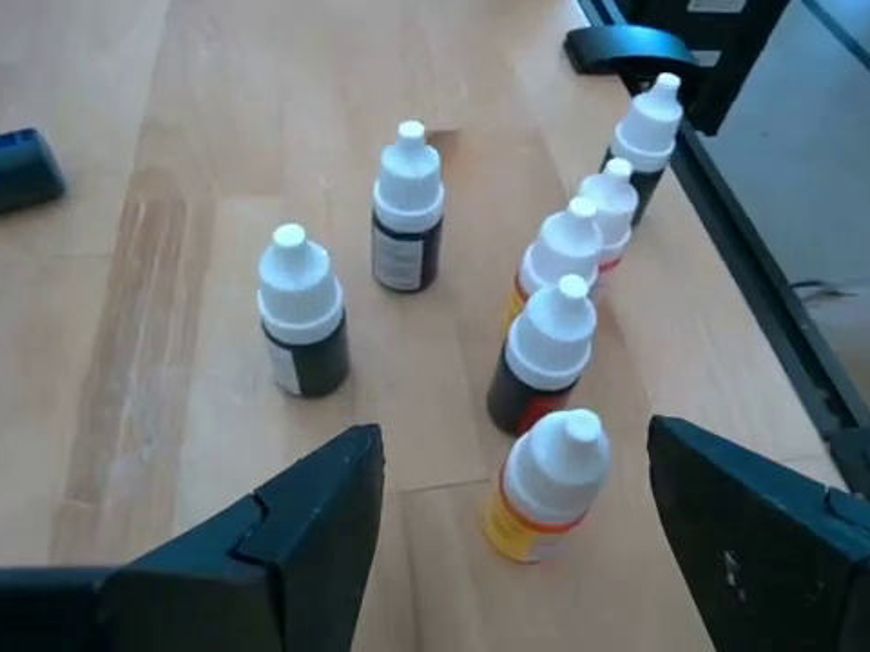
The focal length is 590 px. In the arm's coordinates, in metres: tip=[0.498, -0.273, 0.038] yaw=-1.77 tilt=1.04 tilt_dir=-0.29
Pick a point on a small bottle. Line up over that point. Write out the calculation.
Small bottle: pixel (298, 296)
Where the gripper would land: (510, 438)
Gap right in the picture ~ -0.043 m
Gap up in the picture ~ 0.025 m
Picture right, in the arm's axes = (cos(yaw), sin(yaw)) = (cos(-1.77), sin(-1.77)) = (-0.198, -0.980)
Picture up, in the arm's axes = (-sin(yaw), cos(yaw)) = (0.980, -0.198)
Move = gap right * picture right + gap up * picture up = -0.043 * (-0.198, -0.980) + 0.025 * (0.980, -0.198) = (0.033, 0.037) m
Goal = tip + move = (0.498, -0.273) + (0.033, 0.037) = (0.531, -0.236) m
Distance to move = sqrt(0.033**2 + 0.037**2) = 0.050 m
Already lined up (within 0.02 m)? 0.050 >= 0.02, so no
